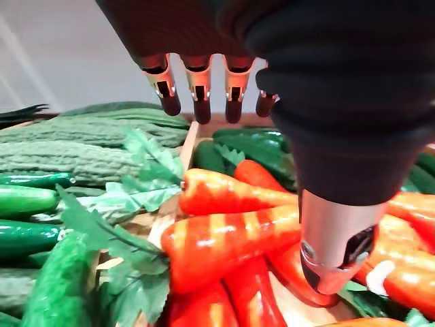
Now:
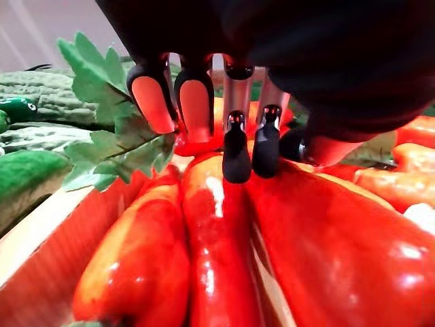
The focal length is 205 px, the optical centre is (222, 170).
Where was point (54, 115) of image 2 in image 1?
[86, 181]
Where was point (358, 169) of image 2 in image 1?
hidden
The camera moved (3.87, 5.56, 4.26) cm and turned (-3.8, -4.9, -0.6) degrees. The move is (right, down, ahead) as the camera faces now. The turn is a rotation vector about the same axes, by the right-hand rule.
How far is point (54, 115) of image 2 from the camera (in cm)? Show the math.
Match in image 1: (86, 181)
Lens distortion: small
With the camera's turn undone = (86, 181) rotated by (3.8, 4.9, 0.6) degrees = (110, 166)
Shift in x = 110 - 54 = 56 px
Pixels from centre = 110 - 222 = -112 px
Depth = (focal length × move right - pixels from centre × move ahead) / shift = (205 × 3.87 - (-112) × 4.26) / 56 = (793.35 - (-477.12)) / 56 = 1270.47 / 56 = 22.7 cm
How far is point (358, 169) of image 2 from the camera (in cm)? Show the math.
Match in image 1: hidden, so can't triangulate
Depth by eye ≈ 14.8 cm
